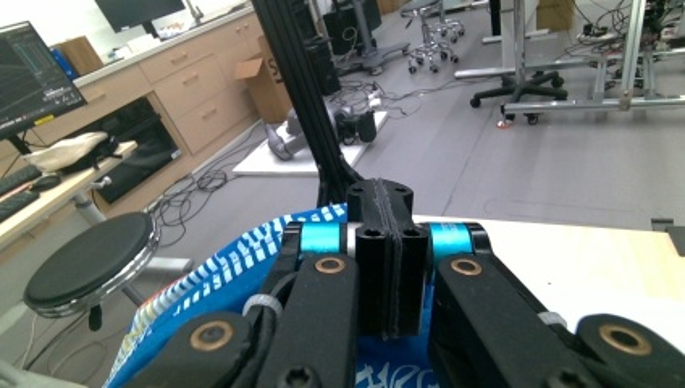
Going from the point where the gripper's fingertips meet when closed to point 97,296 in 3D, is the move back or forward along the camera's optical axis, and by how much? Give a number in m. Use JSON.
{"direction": "forward", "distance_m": 0.667}

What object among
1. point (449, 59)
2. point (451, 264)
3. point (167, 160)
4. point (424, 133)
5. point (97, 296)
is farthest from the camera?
point (449, 59)

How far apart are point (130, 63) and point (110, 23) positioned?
1.645ft

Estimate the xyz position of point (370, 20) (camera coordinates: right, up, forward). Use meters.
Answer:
(0.281, 1.738, 3.499)

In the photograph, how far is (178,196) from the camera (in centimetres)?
230.1

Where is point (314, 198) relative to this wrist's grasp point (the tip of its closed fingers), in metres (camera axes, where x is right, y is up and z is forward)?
(-0.156, -0.014, 1.694)

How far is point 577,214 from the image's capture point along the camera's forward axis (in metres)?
1.226

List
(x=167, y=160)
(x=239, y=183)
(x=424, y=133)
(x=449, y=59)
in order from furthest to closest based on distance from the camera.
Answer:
(x=449, y=59) → (x=167, y=160) → (x=239, y=183) → (x=424, y=133)

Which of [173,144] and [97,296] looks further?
[173,144]

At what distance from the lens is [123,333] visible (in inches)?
56.90

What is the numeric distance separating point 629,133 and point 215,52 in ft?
8.674

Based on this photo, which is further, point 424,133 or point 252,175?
point 252,175

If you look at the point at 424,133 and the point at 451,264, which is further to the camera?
the point at 424,133

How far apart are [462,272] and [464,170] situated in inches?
64.52

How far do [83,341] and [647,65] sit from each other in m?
2.891

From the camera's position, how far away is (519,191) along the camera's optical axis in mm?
1399

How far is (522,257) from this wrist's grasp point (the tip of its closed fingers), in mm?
364

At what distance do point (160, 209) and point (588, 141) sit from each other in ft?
7.781

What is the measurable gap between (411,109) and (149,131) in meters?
1.774

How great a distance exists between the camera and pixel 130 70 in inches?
87.02

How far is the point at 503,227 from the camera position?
46.0 cm

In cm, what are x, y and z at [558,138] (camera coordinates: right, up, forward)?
(99.0, 25.6, 160.2)

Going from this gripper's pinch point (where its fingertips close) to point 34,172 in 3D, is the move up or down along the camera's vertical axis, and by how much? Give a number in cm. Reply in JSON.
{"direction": "up", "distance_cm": 8.8}

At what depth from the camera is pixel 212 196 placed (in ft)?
7.087

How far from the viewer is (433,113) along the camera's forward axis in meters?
2.160

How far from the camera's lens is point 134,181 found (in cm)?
230.5

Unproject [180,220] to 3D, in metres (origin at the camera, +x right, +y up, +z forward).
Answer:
(-0.949, -0.157, 2.042)
